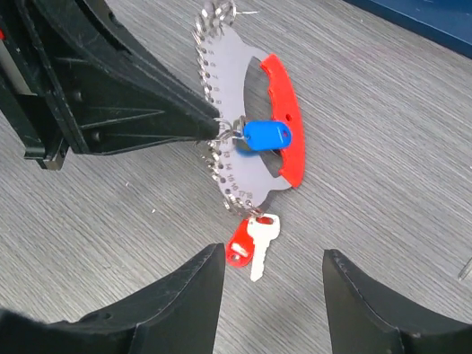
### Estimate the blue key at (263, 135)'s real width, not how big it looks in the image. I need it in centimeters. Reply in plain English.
A grasp on the blue key at (263, 135) requires a jaw opening of about 2.3cm.

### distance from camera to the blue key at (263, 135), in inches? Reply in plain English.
From where the picture was taken, the blue key at (263, 135) is about 10.2in away.

